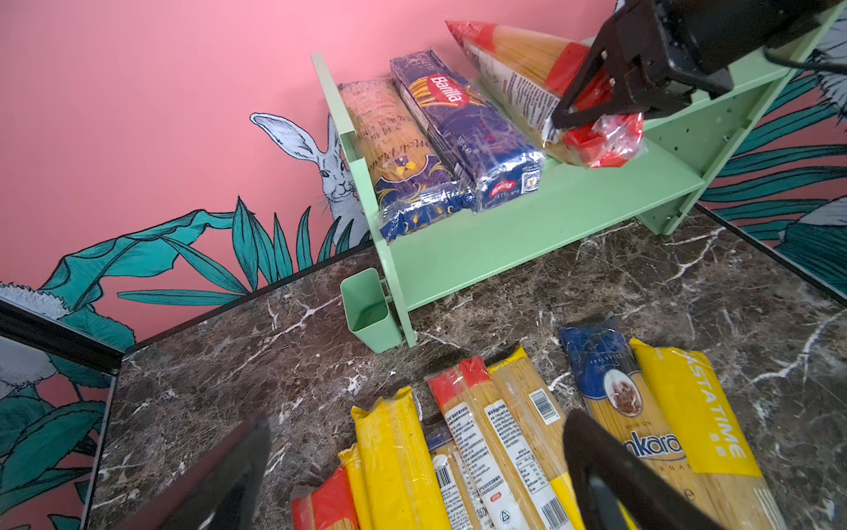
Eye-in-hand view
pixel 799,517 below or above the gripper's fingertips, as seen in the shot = below
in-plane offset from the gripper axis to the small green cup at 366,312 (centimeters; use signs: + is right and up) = -7.5, -21.3
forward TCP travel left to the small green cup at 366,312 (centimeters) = 34.4
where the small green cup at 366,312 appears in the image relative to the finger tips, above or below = above
